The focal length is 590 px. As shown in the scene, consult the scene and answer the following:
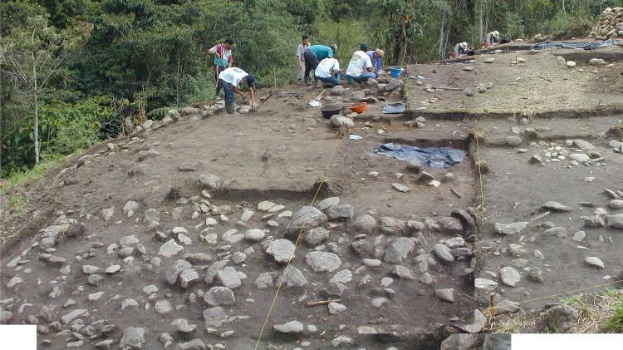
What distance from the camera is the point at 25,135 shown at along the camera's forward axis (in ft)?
33.1

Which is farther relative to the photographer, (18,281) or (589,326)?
(18,281)

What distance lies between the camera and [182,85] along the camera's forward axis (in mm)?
12531

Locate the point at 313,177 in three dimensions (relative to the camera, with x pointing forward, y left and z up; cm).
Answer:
(605, -2, -3)

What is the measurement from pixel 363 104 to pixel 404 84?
1388 millimetres

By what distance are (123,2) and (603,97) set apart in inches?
355

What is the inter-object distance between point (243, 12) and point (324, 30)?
19.2 ft

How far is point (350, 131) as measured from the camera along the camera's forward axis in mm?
7699

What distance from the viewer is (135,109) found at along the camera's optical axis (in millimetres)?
12281

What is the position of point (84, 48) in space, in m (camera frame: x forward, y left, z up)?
(12.09, 4.63, 2.57)

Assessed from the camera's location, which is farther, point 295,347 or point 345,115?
point 345,115

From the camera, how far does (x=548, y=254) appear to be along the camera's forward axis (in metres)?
4.43

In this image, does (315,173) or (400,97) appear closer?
(315,173)

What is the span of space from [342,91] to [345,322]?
6.36 metres

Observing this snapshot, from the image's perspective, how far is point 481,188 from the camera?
560 cm

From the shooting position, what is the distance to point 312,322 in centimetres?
404

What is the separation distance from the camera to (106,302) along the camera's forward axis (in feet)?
14.7

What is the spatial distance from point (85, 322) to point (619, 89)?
7.67 metres

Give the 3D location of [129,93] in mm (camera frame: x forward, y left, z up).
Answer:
(12680, 3878, 1739)

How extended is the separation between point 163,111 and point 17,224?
545 centimetres

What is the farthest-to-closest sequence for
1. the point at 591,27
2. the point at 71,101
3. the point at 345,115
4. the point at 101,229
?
the point at 591,27
the point at 71,101
the point at 345,115
the point at 101,229

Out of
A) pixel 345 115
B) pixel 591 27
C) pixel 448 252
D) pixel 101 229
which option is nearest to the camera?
pixel 448 252

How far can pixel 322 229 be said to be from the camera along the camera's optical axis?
497 centimetres
